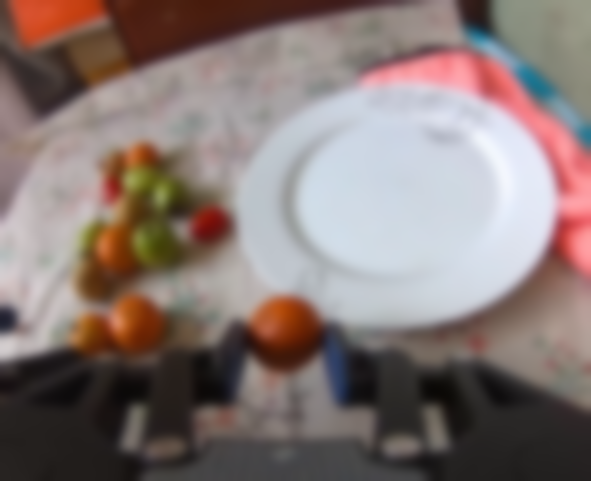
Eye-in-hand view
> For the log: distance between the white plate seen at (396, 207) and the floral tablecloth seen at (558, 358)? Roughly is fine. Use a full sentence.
The distance from the white plate seen at (396, 207) to the floral tablecloth seen at (558, 358) is 133 mm.
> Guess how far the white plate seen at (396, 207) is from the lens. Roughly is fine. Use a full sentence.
The camera sees the white plate seen at (396, 207) at a depth of 243 mm.
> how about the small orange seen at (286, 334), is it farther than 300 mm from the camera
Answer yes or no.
No
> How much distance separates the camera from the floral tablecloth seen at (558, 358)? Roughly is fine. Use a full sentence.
The camera's distance to the floral tablecloth seen at (558, 358) comes out to 171 mm.
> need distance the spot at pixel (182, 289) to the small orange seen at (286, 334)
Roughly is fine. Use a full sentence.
The Euclidean distance from the spot at pixel (182, 289) to the small orange seen at (286, 334) measures 132 mm.
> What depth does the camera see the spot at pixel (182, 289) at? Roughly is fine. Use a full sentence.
Looking through the camera, the spot at pixel (182, 289) is about 244 mm away.
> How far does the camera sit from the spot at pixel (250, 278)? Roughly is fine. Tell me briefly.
The depth of the spot at pixel (250, 278) is 237 mm.
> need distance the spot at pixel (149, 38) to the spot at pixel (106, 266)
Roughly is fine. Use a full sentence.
From the spot at pixel (149, 38) to the spot at pixel (106, 266) it is 316 mm.
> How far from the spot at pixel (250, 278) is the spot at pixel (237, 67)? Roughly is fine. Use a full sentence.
The segment joining the spot at pixel (237, 67) and the spot at pixel (250, 278) has a length of 271 mm.
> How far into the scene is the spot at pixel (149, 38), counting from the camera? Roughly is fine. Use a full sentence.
From where the picture was taken, the spot at pixel (149, 38) is about 418 mm away.
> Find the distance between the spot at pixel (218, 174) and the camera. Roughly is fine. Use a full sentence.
From the lens, the spot at pixel (218, 174) is about 305 mm away.
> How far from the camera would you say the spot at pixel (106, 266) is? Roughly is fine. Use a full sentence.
The spot at pixel (106, 266) has a depth from the camera of 248 mm.
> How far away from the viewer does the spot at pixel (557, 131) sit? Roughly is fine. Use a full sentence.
Along the camera's viewing axis, the spot at pixel (557, 131) is 234 mm out.
